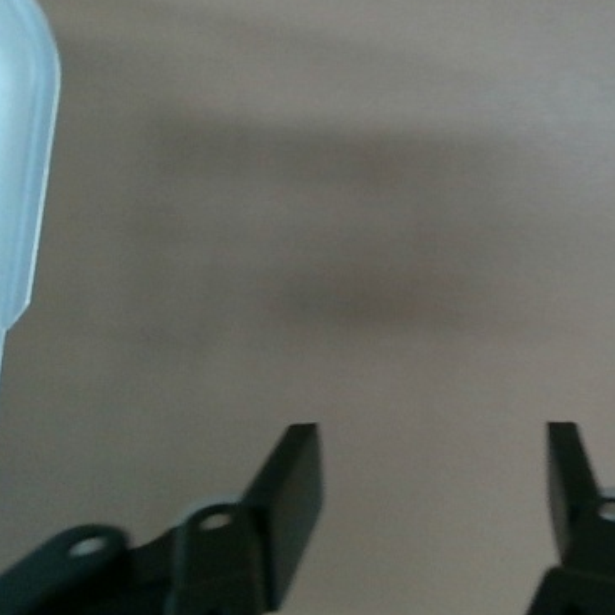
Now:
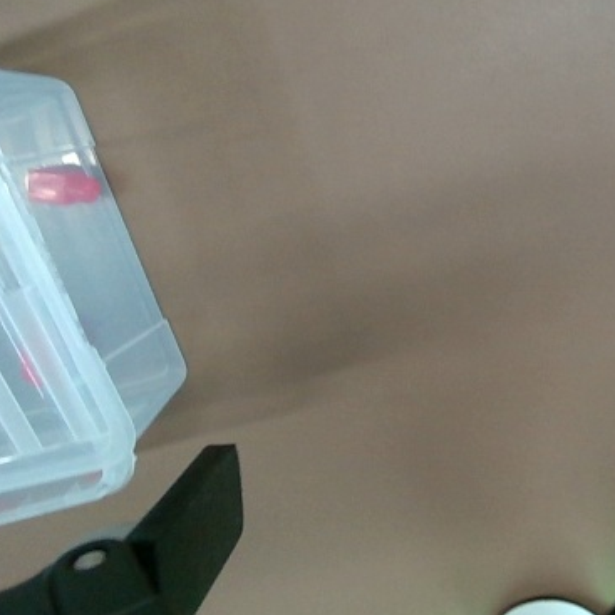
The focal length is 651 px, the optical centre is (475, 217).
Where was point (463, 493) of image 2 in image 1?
out of view
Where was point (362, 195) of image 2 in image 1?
[209, 437]
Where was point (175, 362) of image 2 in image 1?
out of view
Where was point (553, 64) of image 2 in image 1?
[584, 358]
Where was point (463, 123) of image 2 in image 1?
[412, 391]
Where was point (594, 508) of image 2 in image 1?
out of view
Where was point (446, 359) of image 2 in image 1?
out of view
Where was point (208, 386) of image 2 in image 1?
out of view
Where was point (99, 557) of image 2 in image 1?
on the gripper
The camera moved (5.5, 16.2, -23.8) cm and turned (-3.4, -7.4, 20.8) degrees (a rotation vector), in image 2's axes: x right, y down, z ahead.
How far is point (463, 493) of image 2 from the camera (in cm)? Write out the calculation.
Match in image 1: out of view, so can't triangulate
Estimated depth: about 67.9 cm
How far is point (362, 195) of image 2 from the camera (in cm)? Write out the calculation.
Match in image 1: (209, 437)
Lens distortion: small
With the camera's turn undone = (209, 437) rotated by (3.4, 7.4, -20.8) degrees = (387, 449)
Disparity in y = 449 - 195 = 254 px
Pixels from centre = 449 - 217 = 232 px
Depth = (focal length * move down - pixels from centre * move ahead) / disparity = (651 * 16.2 - 232 * (-23.8)) / 254 = (10546.2 - (-5521.6)) / 254 = 16067.8 / 254 = 63.3 cm
